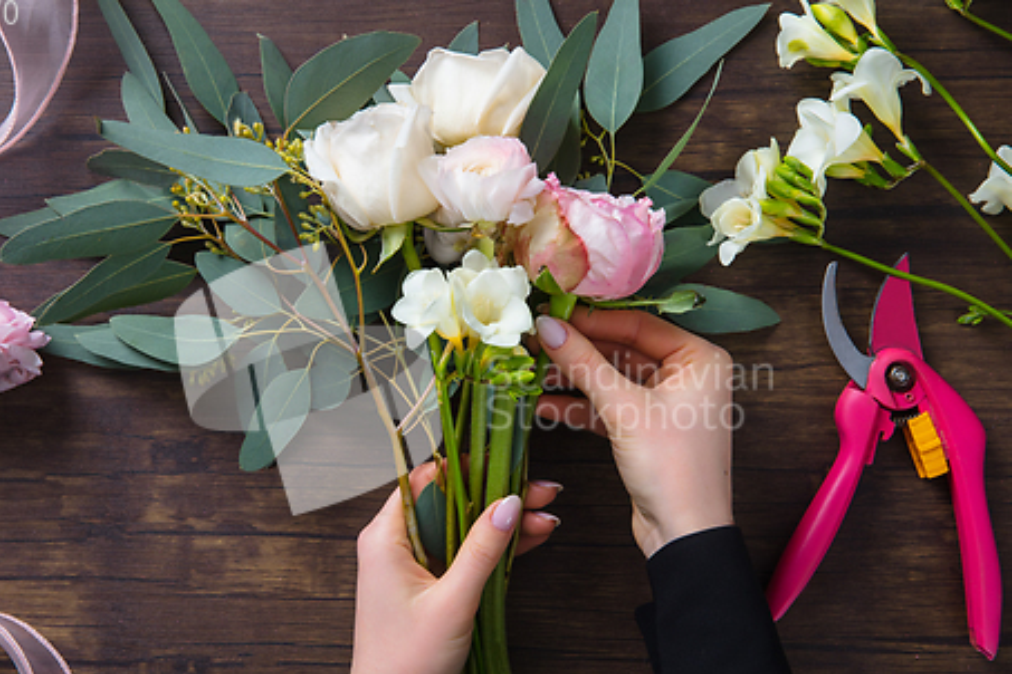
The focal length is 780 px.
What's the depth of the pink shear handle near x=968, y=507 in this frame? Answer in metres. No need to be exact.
I'd estimate 0.37 metres.
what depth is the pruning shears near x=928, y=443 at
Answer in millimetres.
Its depth is about 371 millimetres.
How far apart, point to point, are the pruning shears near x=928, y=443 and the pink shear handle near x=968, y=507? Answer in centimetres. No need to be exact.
About 4 centimetres.
